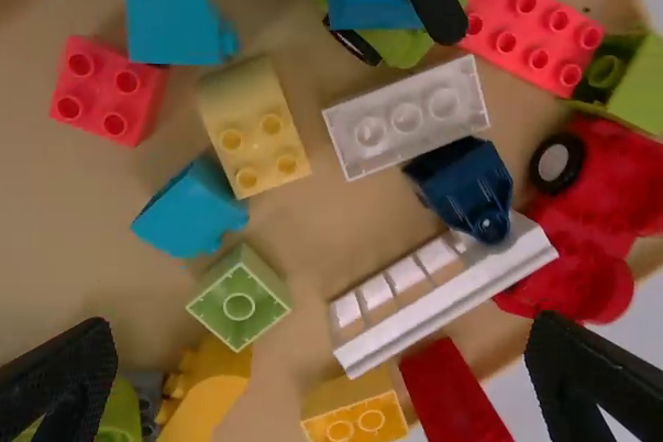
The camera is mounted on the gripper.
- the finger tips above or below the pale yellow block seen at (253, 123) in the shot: Below
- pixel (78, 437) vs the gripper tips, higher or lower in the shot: Lower
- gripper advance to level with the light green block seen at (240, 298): 7.7cm
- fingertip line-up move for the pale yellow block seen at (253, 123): Left by 2.7cm, then up by 1.9cm
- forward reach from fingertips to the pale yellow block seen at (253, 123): 9.1cm
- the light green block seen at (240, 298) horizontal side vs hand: Left
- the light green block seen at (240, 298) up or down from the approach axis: Down
